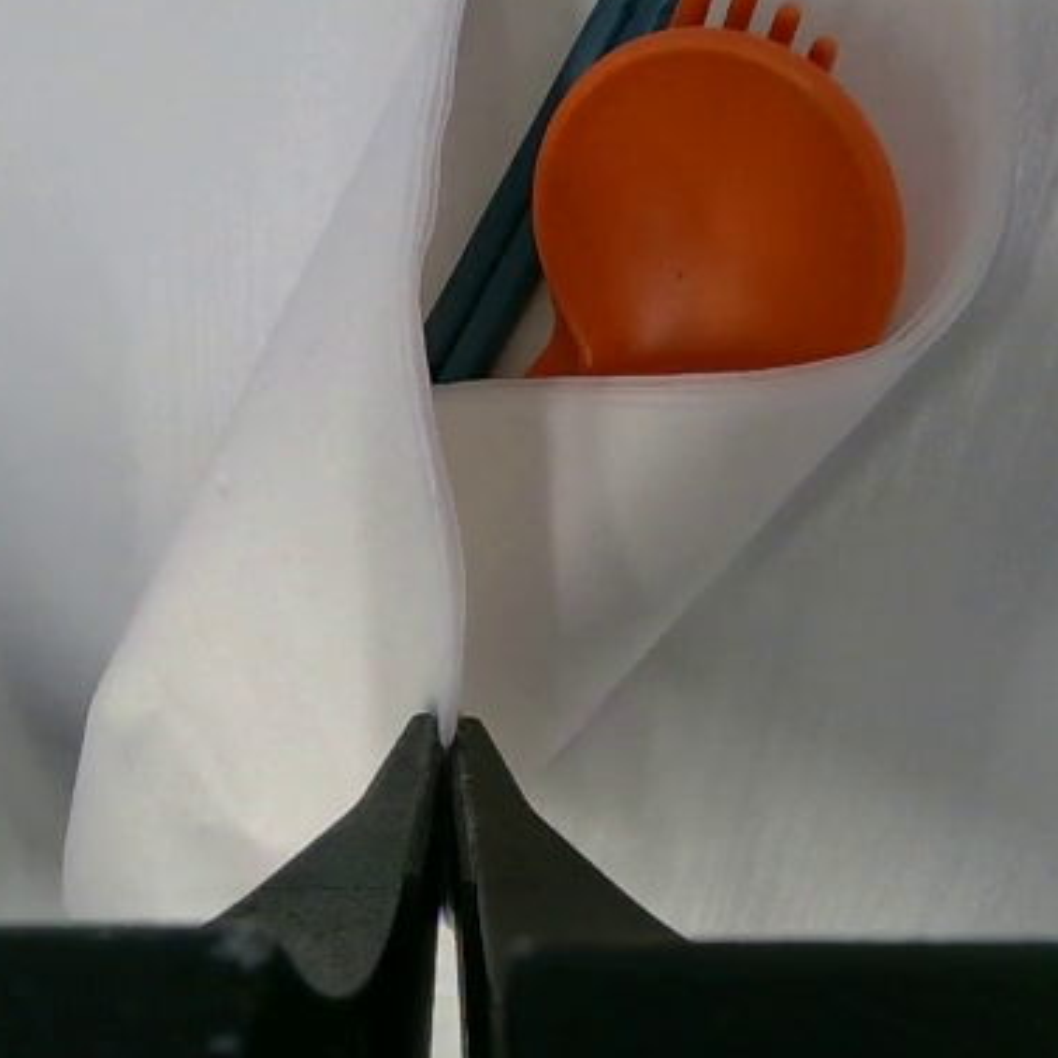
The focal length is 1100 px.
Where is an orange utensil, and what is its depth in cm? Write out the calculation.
Pixel: (717, 200)
Endpoints: (540, 161), (888, 161)
Apparent size = 888 - 540 = 348 px
Real size ~ 3.4 cm
Distance = focal length * real size / apparent size = 1100 * 3.4 / 348 = 10.7 cm
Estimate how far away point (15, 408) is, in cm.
22.7
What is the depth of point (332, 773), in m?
0.164
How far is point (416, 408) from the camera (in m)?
0.137
